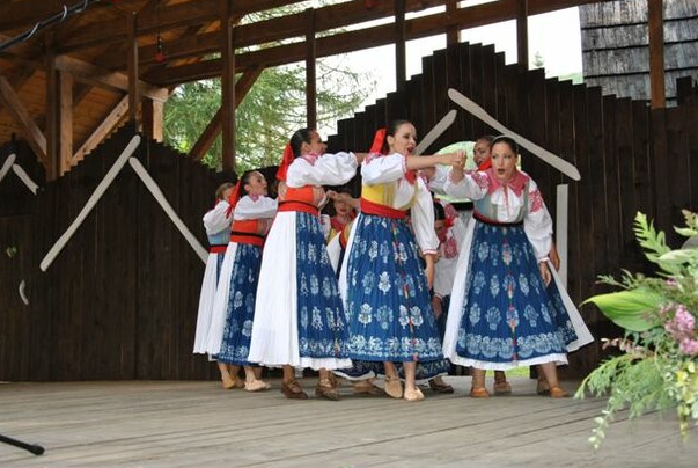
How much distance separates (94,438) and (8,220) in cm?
625

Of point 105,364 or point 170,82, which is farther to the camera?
point 170,82

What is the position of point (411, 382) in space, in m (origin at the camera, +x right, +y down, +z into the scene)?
(0.31, 0.73, 4.75)

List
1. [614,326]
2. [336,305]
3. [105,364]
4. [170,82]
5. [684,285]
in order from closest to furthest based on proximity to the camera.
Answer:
[684,285] → [336,305] → [614,326] → [105,364] → [170,82]

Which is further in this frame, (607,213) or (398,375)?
(607,213)

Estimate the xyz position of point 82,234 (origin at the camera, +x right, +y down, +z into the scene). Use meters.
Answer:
(-2.36, 0.01, 8.55)

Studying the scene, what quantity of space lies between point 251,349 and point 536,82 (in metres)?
2.82

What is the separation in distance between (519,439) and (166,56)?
8.38 meters

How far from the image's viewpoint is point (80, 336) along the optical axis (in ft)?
27.9

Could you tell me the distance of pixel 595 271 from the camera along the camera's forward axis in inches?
244

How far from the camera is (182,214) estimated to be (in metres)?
7.94

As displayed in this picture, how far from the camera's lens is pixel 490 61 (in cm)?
673

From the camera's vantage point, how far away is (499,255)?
4.83m

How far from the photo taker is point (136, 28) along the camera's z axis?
8.89 metres

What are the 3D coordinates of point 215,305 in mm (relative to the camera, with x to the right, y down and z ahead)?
(-891, 477, 6450)

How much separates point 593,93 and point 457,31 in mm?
2799

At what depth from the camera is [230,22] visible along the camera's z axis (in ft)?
27.9

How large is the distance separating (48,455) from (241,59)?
8.35 metres

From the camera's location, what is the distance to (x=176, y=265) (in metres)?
7.95

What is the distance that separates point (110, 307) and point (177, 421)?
4.68 m

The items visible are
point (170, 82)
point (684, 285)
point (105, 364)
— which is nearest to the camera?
point (684, 285)

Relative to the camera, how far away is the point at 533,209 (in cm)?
487

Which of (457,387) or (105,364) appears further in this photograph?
(105,364)
